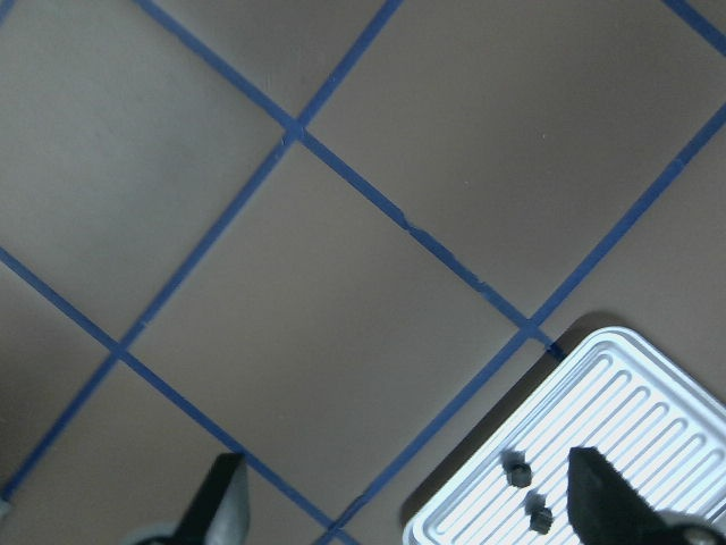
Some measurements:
farther item, the spot at (x=597, y=467) vs the spot at (x=440, y=263):
spot at (x=440, y=263)
depth reading for the spot at (x=378, y=299) (cm):
42.3
the spot at (x=687, y=130) range from camera (cm):
38.2
depth reading for the spot at (x=361, y=102) (cm):
39.9
the spot at (x=297, y=124) / the spot at (x=9, y=165) distance (cm):
24.3
